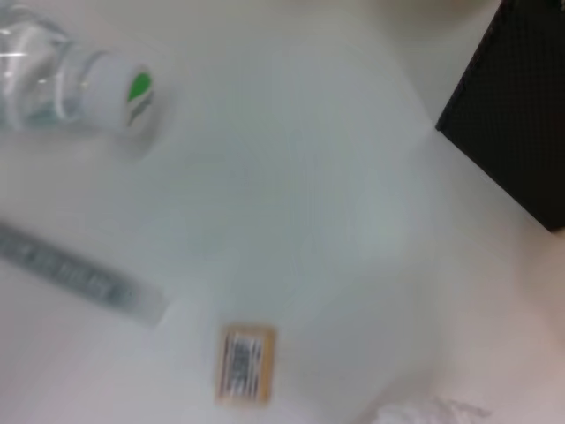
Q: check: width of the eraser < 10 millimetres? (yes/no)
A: No.
